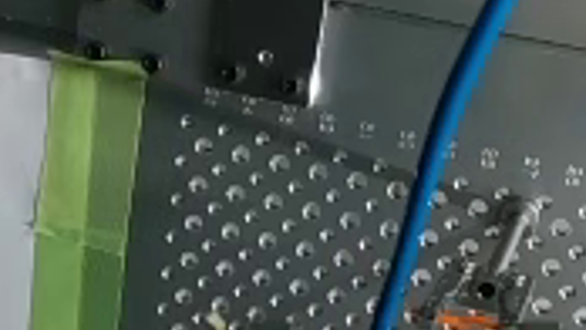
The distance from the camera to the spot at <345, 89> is 0.484 m.
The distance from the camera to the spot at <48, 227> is 0.545 m.
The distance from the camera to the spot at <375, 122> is 0.482 m.
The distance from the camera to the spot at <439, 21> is 0.465 m.
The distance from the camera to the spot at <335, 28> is 0.481 m.
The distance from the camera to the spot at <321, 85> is 0.488 m.
